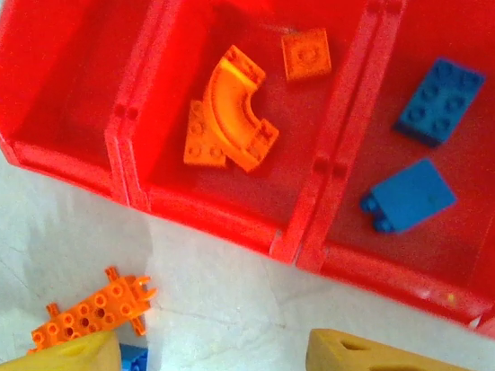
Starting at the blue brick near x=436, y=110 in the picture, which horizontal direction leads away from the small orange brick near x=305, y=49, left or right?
right
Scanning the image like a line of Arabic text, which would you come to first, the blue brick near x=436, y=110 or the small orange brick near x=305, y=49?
the blue brick
